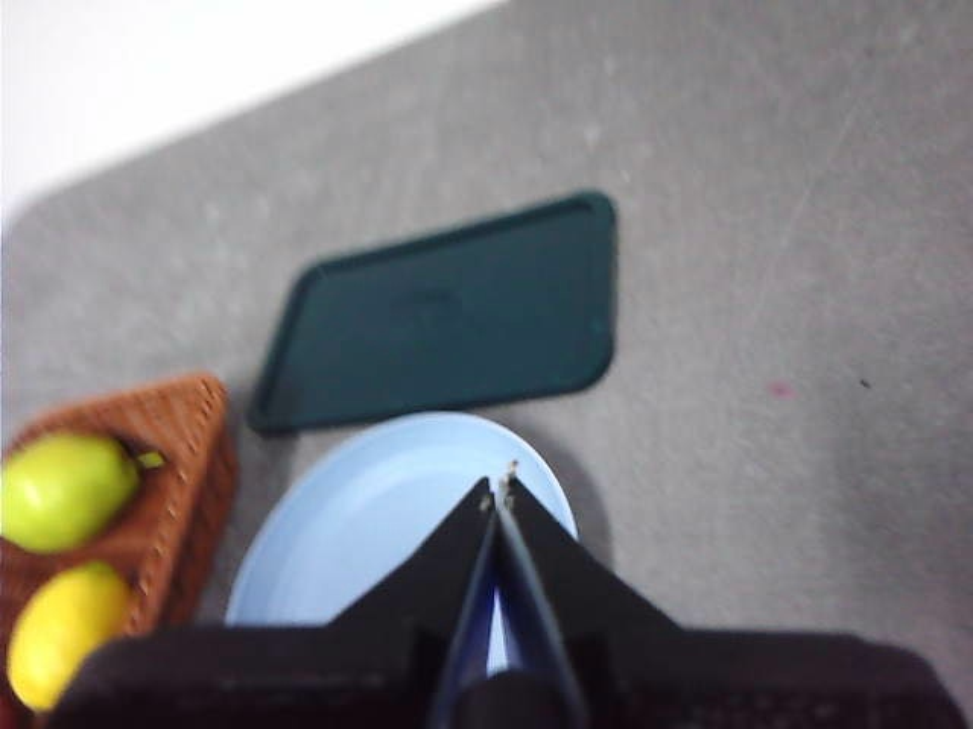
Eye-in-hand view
[request] how far to strafe and how far to raise or lower to aim at the lemon
A rough figure will do.
[reply] 10 in left and 8 in down
[request] In the direction the gripper is pointing, how far off is the basket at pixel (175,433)? A rough figure will do.
[reply] 13 in
[request] From the jaws, how far left or right is the plate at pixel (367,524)? A rough figure will do.
[reply] 3 in left
[request] left or right of the jaws: the basket
[reply] Left
[request] What distance along the pointing axis separates the jaws from the lemon? A rough figure will do.
[reply] 8 in
